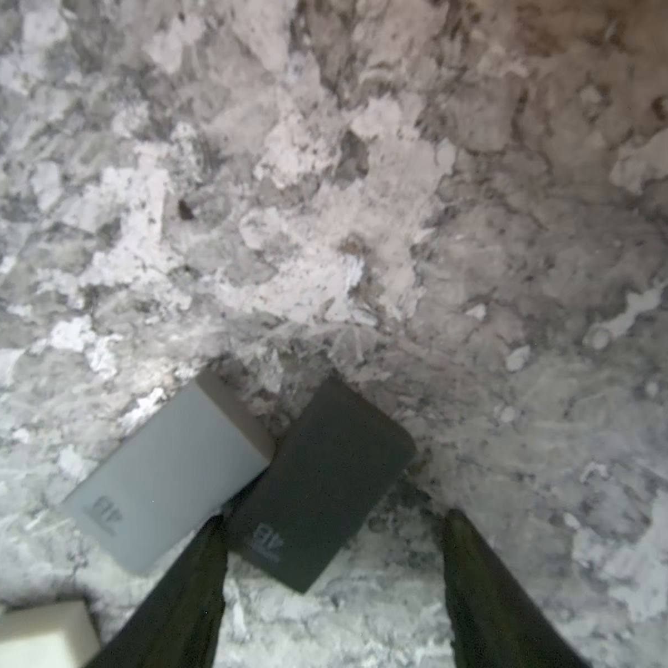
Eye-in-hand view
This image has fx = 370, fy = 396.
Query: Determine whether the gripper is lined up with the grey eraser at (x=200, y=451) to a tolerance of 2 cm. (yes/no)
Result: no
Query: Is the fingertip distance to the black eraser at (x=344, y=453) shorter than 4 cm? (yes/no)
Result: yes
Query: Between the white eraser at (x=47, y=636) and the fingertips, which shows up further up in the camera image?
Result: the fingertips
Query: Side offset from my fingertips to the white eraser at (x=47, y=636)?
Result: 7.4 cm left
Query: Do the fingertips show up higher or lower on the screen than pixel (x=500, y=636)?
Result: higher
